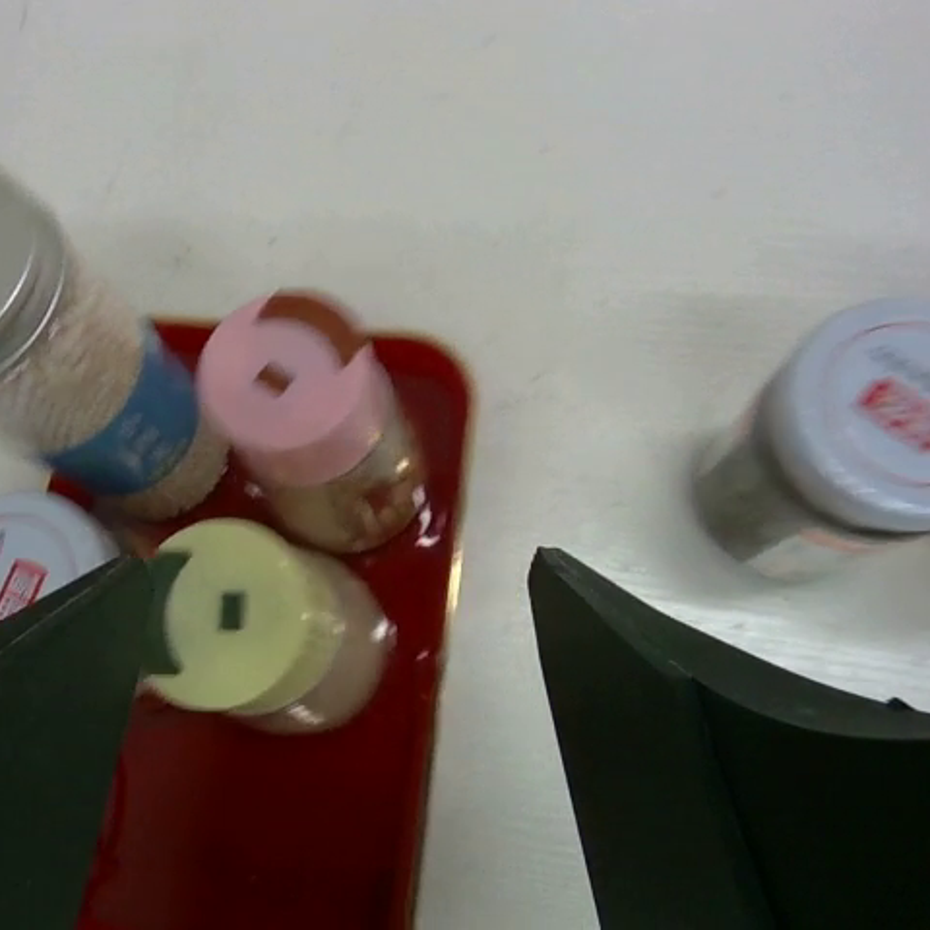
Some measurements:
the pink-lidded bottle seen at 293,386 distance (gripper tips)	69 millimeters
the white-lidded bottle seen at 849,460 fingertip range	135 millimeters
the red tray seen at 237,828 lateral position vs fingertips	41 millimeters to the left
